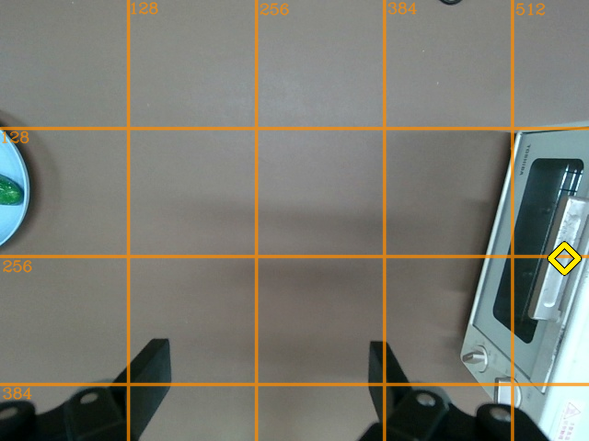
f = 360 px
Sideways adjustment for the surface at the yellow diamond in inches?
11.2 in to the right

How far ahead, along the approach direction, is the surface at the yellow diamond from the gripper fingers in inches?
Approximately 8.3 in

